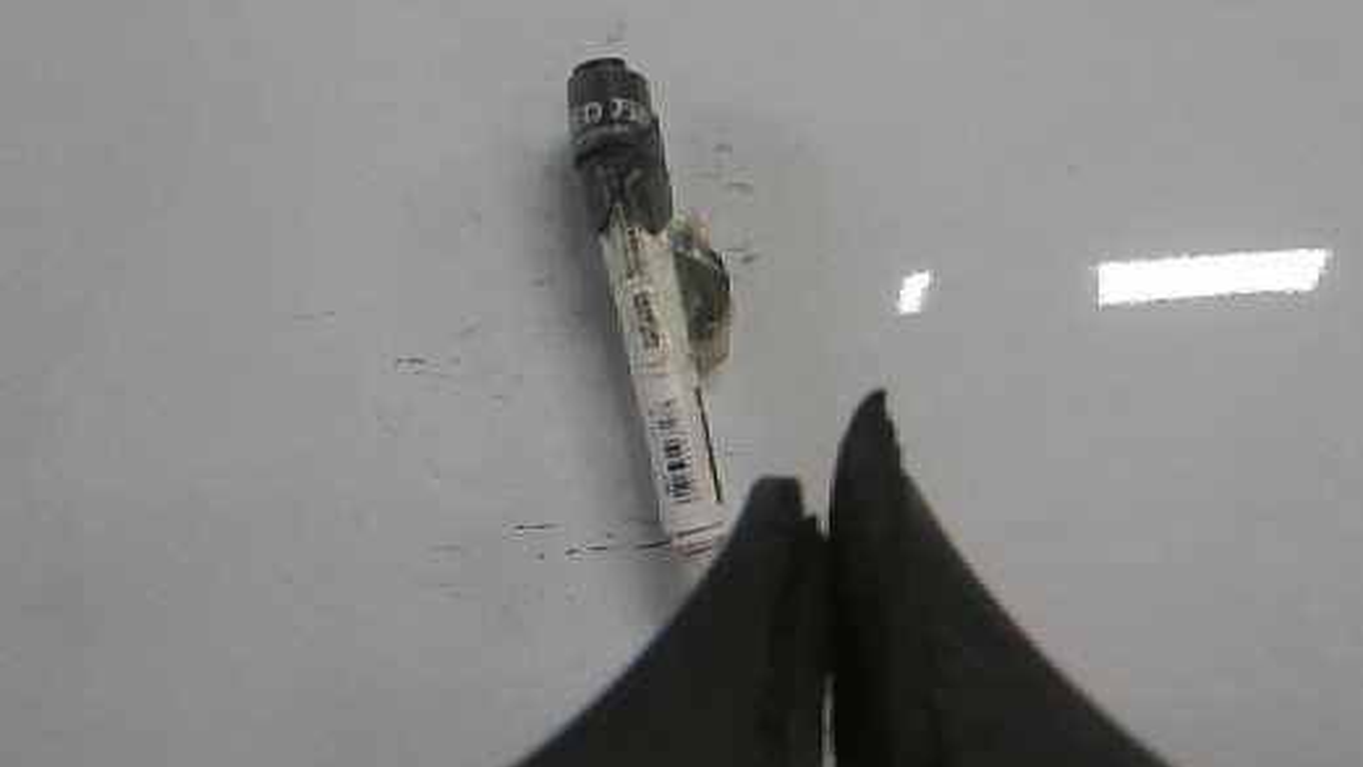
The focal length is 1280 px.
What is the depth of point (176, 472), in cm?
31.8
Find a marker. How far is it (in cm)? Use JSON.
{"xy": [618, 160], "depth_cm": 29.7}
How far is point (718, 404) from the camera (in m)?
0.32
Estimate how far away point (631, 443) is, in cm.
32.2
